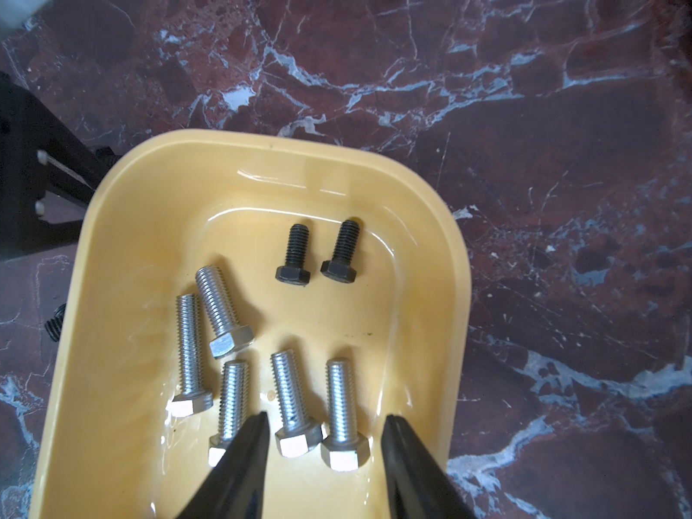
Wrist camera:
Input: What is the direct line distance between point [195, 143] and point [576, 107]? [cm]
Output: 20.8 cm
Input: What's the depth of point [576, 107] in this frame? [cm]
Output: 17.9 cm
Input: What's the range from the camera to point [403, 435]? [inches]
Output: 3.3 in
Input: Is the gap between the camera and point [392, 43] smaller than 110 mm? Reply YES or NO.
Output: NO
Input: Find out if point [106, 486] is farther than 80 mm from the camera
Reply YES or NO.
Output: YES
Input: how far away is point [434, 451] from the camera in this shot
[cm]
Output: 11.0 cm
